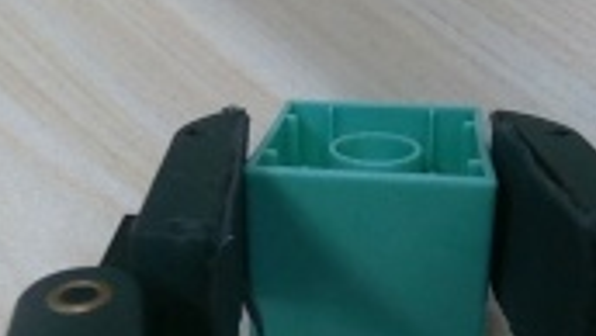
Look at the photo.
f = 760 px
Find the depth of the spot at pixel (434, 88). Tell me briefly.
Measured from the camera, the spot at pixel (434, 88) is 13.2 centimetres away.
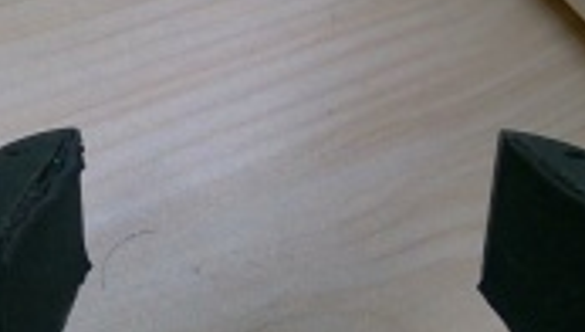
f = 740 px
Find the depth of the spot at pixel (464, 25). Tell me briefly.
Measured from the camera, the spot at pixel (464, 25) is 18.0 centimetres away.
